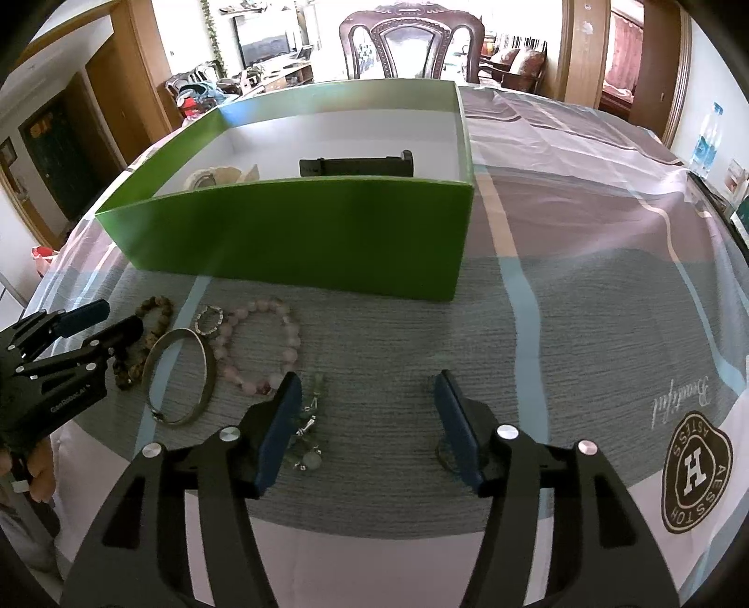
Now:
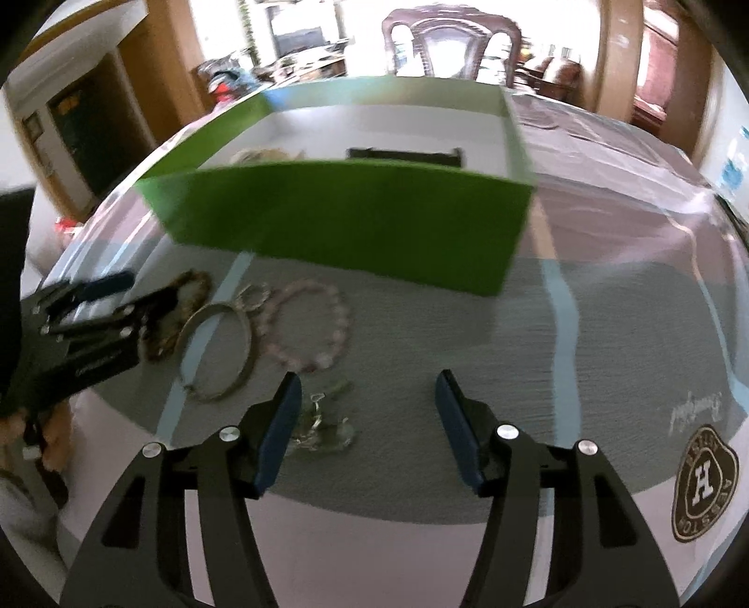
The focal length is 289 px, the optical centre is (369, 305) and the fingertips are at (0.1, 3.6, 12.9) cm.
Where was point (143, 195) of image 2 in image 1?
[105, 224]
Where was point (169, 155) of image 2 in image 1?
[127, 182]
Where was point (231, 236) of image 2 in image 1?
[190, 260]
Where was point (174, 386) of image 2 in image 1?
[144, 414]
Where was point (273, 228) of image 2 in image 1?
[228, 250]
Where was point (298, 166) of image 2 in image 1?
[249, 185]
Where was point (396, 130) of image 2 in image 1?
[351, 136]
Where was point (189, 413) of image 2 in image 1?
[160, 439]
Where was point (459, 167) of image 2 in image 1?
[407, 171]
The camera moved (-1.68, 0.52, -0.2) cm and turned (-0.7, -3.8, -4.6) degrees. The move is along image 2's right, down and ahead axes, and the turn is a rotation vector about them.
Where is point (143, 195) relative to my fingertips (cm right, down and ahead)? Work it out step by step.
Same point in image 1: (105, 224)
Lens distortion: too large to triangulate
Depth ≈ 17.1 cm
Right of the camera ≈ -18.8 cm
Down from the camera ≈ -9.1 cm
Offset = (right, down, depth) - fingertips = (-18.8, -9.1, 17.1) - (0.1, 3.6, 12.9) = (-18.9, -12.7, 4.2) cm
Between the fingers? no
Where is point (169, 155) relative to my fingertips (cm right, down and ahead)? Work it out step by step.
Same point in image 1: (127, 182)
Lens distortion: too large to triangulate
Depth ≈ 18.5 cm
Right of the camera ≈ -17.9 cm
Down from the camera ≈ -13.3 cm
Offset = (right, down, depth) - fingertips = (-17.9, -13.3, 18.5) - (0.1, 3.6, 12.9) = (-18.0, -16.9, 5.6) cm
Between the fingers? no
